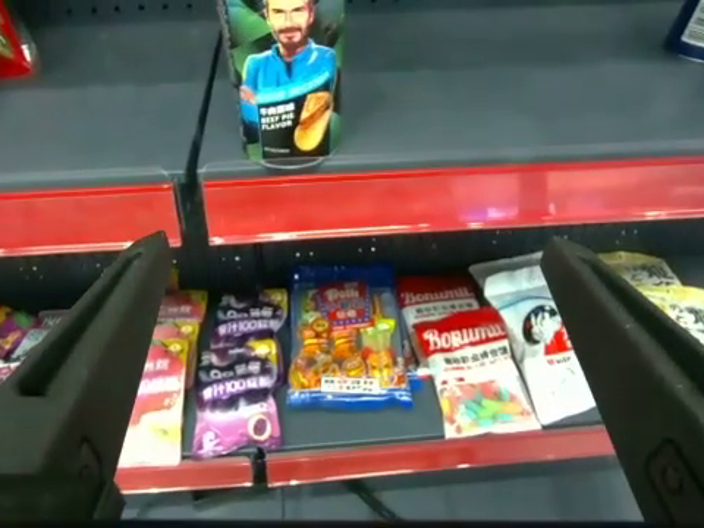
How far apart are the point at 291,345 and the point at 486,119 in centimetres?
43.3

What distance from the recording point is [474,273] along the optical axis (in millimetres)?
766

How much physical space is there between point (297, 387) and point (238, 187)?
379 mm

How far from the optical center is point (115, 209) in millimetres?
293

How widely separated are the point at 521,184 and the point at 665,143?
10.2 centimetres

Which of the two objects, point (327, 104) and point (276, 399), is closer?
point (327, 104)

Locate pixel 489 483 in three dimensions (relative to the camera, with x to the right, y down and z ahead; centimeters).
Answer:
(26.9, 43.2, 95.5)

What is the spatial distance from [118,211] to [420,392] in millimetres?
466

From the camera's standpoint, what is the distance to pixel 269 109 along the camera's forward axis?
276mm

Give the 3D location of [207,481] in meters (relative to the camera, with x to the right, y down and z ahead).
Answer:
(-0.178, 0.270, 0.582)

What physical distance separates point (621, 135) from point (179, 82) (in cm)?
33.4

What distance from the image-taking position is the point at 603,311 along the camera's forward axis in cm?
10.3

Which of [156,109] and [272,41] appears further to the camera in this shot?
[156,109]

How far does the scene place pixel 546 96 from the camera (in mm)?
381

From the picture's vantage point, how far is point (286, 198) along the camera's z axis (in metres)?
0.299

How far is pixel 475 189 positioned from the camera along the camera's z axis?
31.1cm

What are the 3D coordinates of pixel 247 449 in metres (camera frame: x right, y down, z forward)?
(-0.126, 0.225, 0.573)

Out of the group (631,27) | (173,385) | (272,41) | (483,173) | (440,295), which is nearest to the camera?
(272,41)

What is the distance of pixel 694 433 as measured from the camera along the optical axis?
7.7 centimetres

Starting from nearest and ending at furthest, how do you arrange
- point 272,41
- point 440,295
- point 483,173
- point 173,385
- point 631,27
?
point 272,41 → point 483,173 → point 631,27 → point 173,385 → point 440,295

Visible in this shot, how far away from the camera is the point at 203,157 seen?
30.8 centimetres

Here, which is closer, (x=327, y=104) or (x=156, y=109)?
(x=327, y=104)

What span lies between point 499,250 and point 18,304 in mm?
789
